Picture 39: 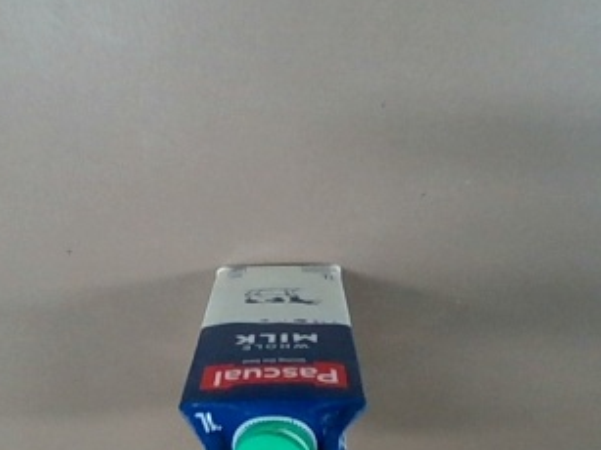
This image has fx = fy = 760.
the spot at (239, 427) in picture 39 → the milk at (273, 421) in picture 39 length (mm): 13
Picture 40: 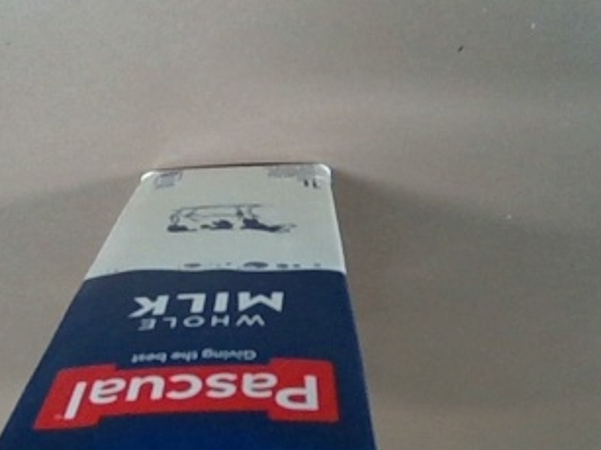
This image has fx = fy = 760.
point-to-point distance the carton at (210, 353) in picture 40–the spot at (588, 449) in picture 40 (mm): 261
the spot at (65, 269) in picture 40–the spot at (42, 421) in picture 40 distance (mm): 187
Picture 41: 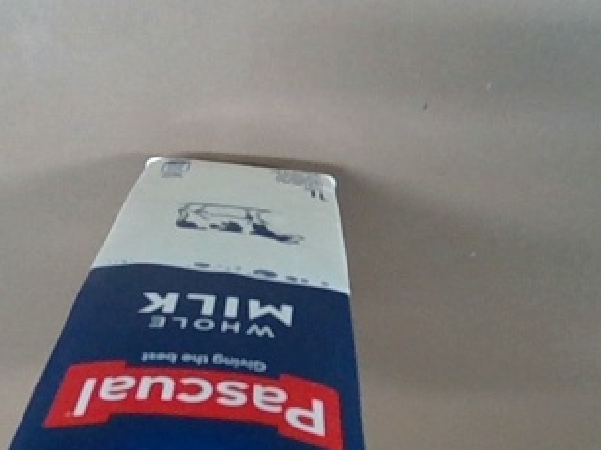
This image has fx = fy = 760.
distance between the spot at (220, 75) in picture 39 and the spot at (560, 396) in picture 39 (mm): 292
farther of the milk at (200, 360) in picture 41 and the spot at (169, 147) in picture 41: spot at (169, 147) in picture 41
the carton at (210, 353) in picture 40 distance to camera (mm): 158
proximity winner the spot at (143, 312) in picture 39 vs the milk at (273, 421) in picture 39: milk at (273, 421) in picture 39
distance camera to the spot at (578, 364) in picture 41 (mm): 367
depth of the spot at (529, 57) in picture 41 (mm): 321
